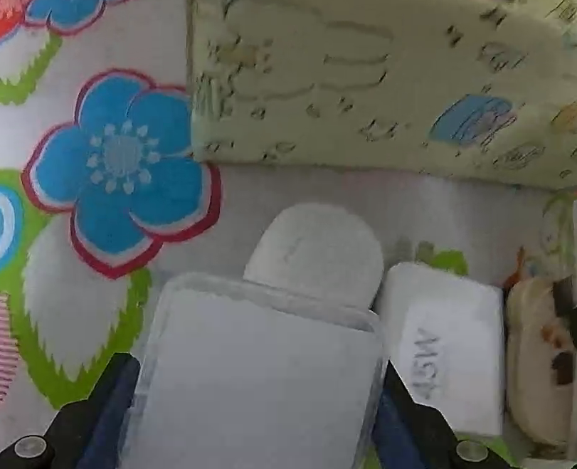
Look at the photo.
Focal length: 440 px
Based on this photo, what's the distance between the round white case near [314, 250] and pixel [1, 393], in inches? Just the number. 5.1
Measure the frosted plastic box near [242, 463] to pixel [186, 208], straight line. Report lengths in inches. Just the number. 4.1
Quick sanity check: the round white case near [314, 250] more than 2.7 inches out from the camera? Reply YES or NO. YES.
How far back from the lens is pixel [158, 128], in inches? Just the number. 6.9
